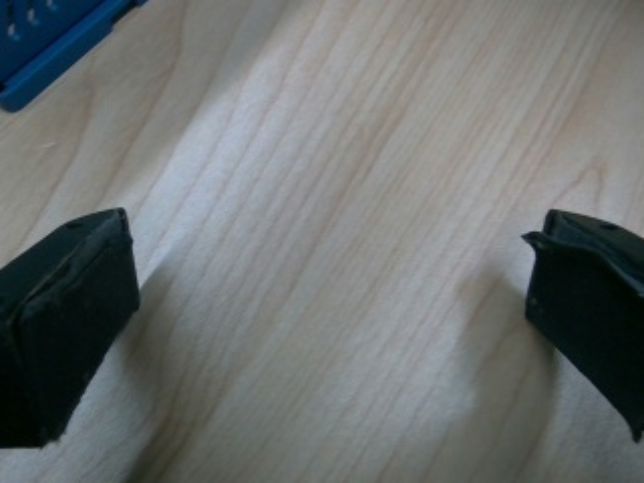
The scene depth at point x=131, y=121 is 11.4 centimeters.
By my estimate, point x=182, y=176 is 10.9 centimeters from the camera.
For point x=55, y=403 versus point x=210, y=153, closer to the camera is point x=55, y=403.
Relative to the camera, point x=510, y=190 sits at a depth of 11.2 centimeters.
Point x=481, y=401 has a depth from the camera of 9.3 centimeters.
Looking through the camera, point x=101, y=143 is about 11.1 centimeters away.
